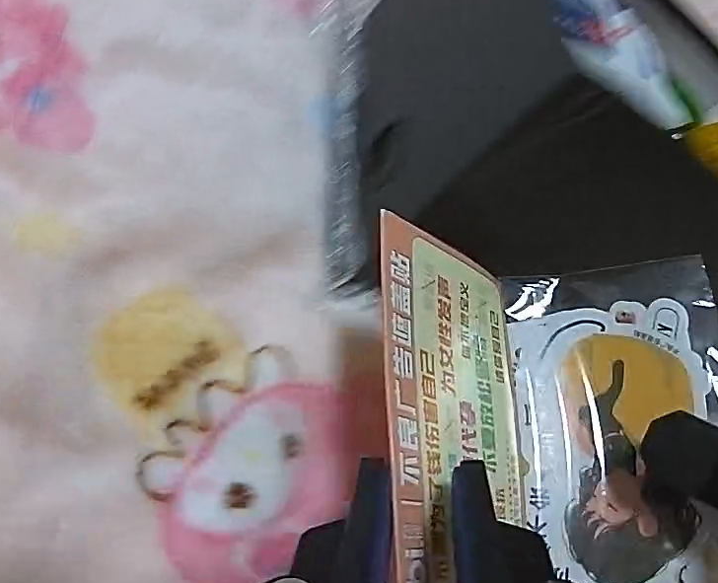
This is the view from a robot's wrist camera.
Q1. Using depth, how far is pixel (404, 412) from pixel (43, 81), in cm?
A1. 15.2 centimeters.

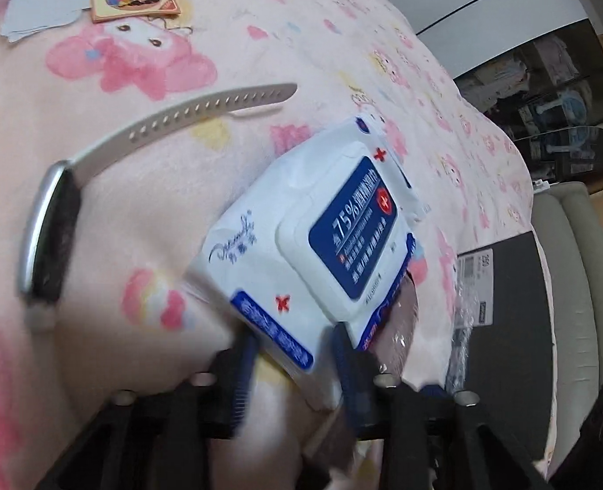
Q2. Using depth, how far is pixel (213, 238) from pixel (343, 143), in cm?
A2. 8.9 centimeters.

